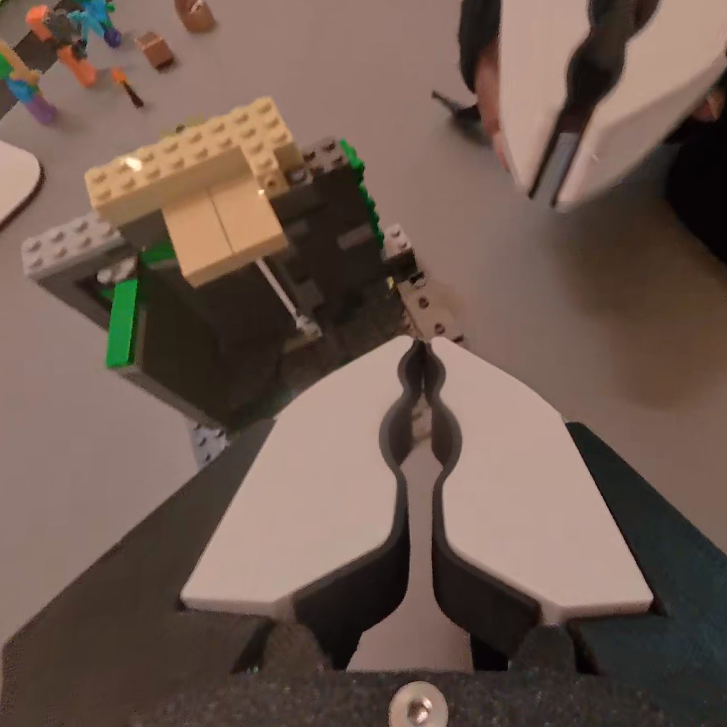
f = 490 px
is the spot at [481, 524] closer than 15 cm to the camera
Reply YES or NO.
YES

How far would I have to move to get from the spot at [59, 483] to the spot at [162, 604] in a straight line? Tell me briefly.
It's about 20.3 cm.

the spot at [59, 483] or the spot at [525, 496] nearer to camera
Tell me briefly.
Pretty sure it's the spot at [525, 496].

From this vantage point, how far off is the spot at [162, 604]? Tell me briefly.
Looks like 6.6 cm.

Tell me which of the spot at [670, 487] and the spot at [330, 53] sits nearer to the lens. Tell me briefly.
The spot at [670, 487] is the nearer one.

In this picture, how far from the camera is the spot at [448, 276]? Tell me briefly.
The depth is 24.0 cm.

